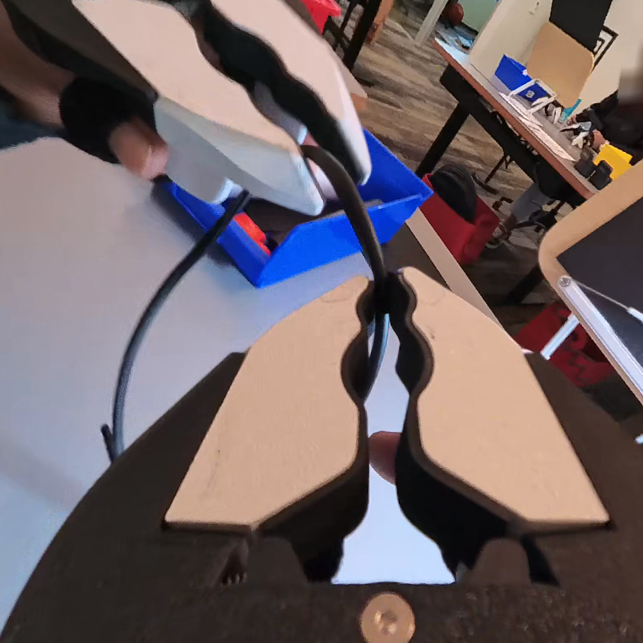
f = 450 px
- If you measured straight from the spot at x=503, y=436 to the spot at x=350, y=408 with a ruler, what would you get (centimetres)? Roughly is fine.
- 3 centimetres.
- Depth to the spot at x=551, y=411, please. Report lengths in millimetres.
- 76 millimetres.
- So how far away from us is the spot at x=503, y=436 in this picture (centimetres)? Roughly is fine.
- 7 centimetres.
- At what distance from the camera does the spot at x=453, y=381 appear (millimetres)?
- 85 millimetres.
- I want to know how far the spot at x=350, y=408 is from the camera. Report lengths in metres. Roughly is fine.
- 0.08 metres.
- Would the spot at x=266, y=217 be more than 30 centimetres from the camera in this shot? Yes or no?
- Yes.
